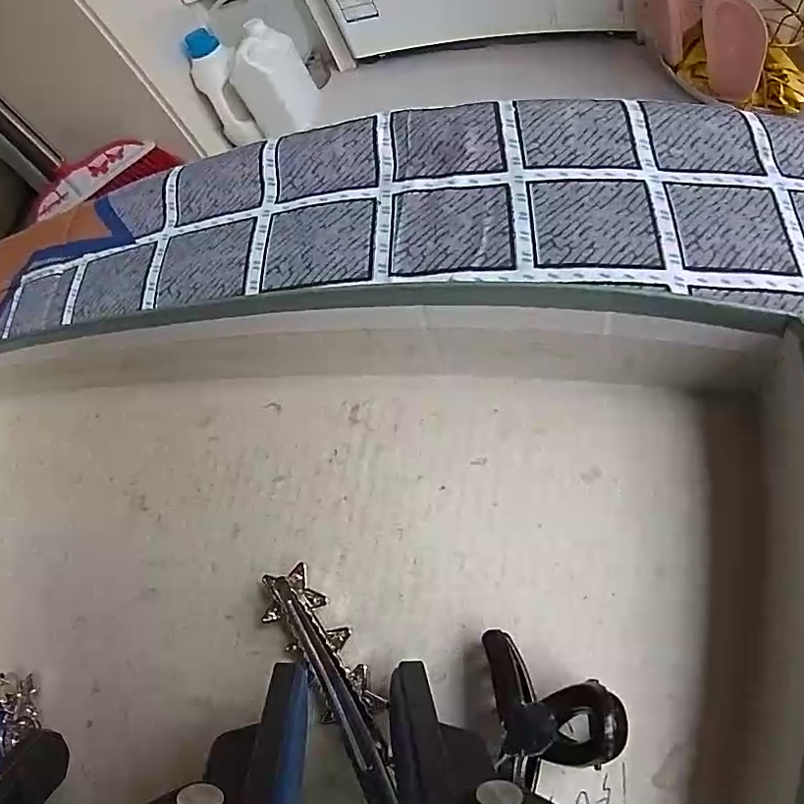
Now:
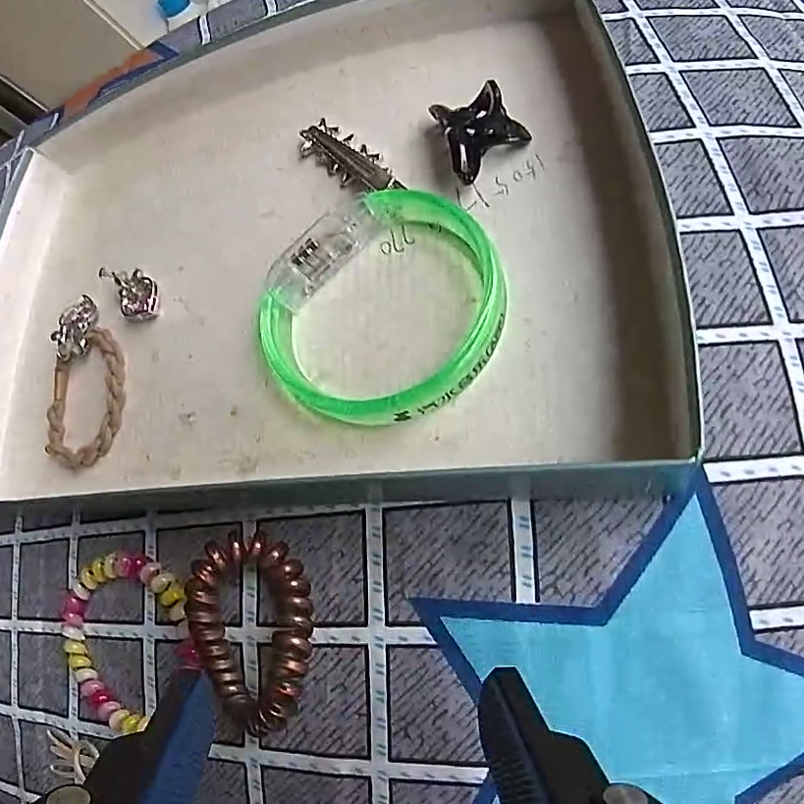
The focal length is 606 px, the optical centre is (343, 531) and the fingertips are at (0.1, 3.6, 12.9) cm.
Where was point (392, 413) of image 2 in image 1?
out of view
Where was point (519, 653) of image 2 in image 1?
out of view
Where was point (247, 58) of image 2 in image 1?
[217, 343]
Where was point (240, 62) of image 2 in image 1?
[204, 344]
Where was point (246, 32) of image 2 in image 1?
[214, 312]
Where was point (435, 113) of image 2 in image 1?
[489, 651]
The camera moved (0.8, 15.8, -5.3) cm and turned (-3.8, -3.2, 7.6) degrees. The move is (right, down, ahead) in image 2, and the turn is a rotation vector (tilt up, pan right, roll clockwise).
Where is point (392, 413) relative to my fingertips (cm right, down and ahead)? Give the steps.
In image 1: out of view, so can't triangulate
Depth ≈ 16.3 cm
Right of the camera = (x − centre x) × depth ÷ focal length = (392 − 343) × 16.3 ÷ 606 = 1.3 cm
Down from the camera = (y − centre y) × depth ÷ focal length = (413 − 531) × 16.3 ÷ 606 = -3.2 cm
Offset = (right, down, depth) − fingertips = (1.3, -3.2, 16.3) − (0.1, 3.6, 12.9) = (1.2, -6.8, 3.4) cm
If I closed now, would that point be between the fingertips? no
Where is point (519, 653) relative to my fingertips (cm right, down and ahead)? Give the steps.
In image 1: out of view, so can't triangulate
Depth ≈ 15.4 cm
Right of the camera ≈ 4.7 cm
Down from the camera ≈ 3.2 cm
Offset = (right, down, depth) − fingertips = (4.7, 3.2, 15.4) − (0.1, 3.6, 12.9) = (4.6, -0.4, 2.5) cm
If I closed now, would that point be between the fingertips? no
